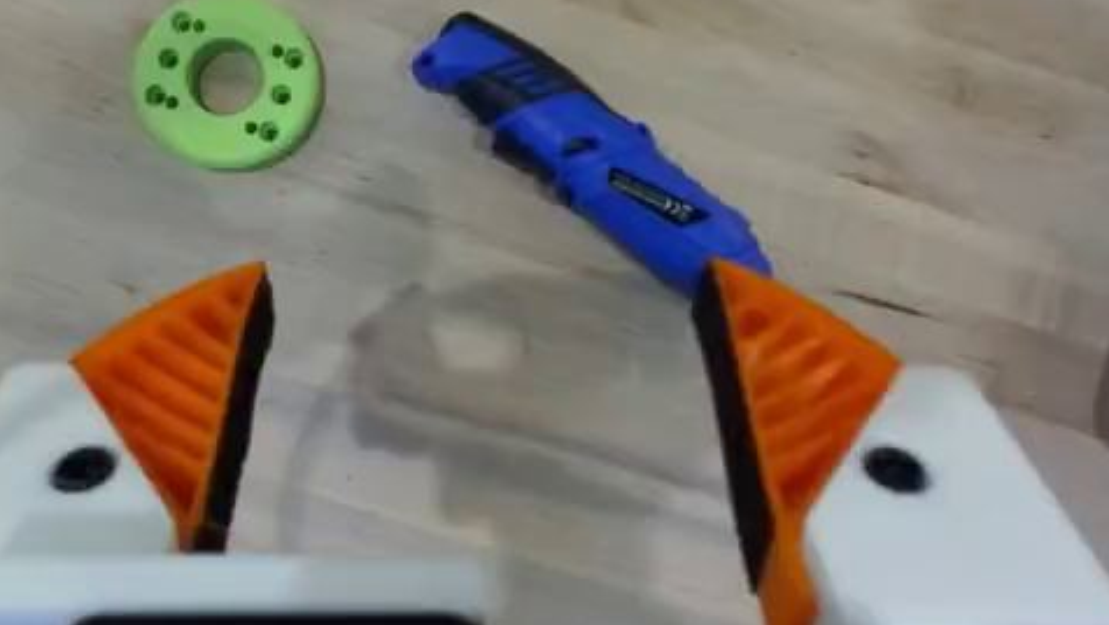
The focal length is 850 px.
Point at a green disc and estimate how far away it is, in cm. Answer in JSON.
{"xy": [217, 22], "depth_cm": 41.7}
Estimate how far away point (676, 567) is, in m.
0.43
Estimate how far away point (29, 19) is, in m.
0.43
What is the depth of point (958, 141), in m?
0.46
